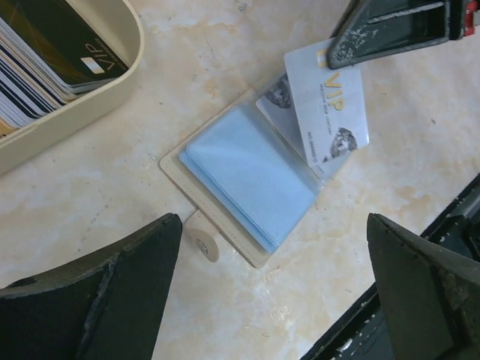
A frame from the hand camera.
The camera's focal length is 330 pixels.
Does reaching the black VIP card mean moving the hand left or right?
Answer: Left.
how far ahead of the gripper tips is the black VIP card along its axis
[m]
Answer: 0.094 metres.
